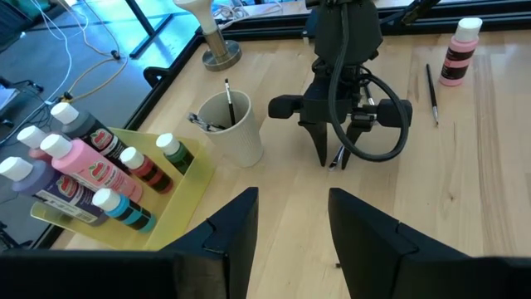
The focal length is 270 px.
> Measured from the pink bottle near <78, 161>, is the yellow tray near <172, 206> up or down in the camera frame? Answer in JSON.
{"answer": "down"}
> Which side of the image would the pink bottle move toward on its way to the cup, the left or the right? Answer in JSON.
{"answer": "right"}
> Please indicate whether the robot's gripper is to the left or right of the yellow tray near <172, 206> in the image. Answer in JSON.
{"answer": "right"}
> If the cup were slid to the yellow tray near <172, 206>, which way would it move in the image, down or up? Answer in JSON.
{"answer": "down"}
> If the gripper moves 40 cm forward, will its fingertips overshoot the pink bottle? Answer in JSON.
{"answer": true}
